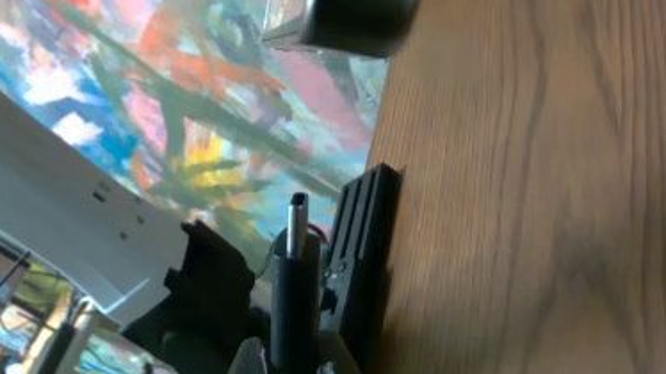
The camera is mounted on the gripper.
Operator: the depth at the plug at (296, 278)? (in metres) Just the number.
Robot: 0.090
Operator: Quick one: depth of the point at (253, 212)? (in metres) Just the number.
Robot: 1.295
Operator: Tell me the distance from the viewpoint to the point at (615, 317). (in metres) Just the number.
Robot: 0.288
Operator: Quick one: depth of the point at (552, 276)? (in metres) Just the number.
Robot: 0.330
